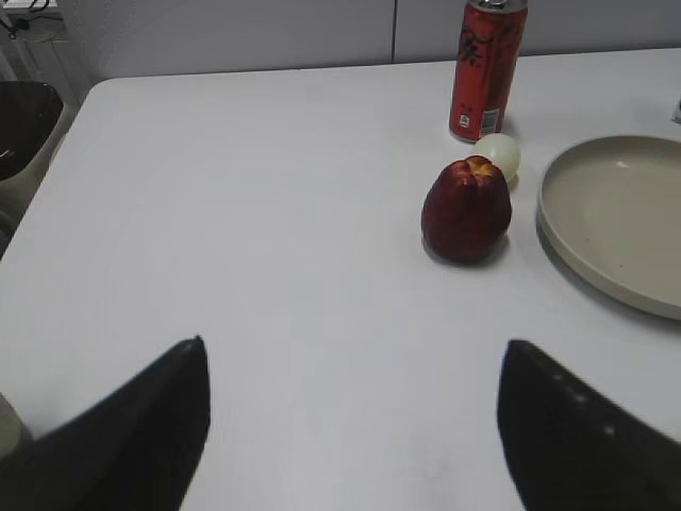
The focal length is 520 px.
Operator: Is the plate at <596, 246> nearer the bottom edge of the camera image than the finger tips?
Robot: no
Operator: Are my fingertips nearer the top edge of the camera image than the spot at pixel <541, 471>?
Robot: yes
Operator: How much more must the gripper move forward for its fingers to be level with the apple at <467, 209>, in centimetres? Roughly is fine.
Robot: 30 cm
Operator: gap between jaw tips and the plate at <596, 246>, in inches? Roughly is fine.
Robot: 16 in
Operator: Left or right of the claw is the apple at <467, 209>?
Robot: right
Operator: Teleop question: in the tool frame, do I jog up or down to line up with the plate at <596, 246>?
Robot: down
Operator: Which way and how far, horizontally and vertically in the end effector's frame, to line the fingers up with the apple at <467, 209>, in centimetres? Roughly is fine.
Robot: 10 cm right and 5 cm down
